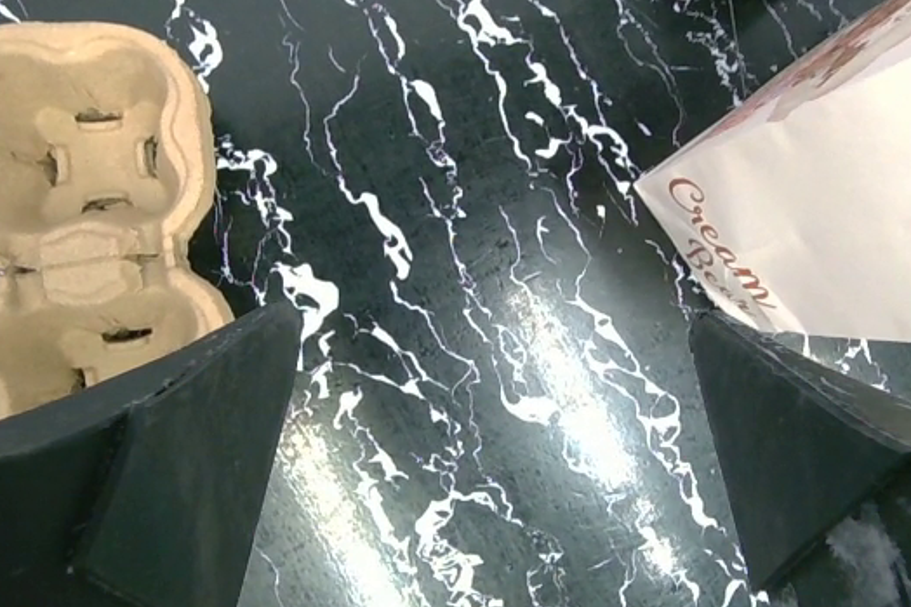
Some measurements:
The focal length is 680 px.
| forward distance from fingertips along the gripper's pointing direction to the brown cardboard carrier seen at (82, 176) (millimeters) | 152 |
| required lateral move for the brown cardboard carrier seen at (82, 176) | left |
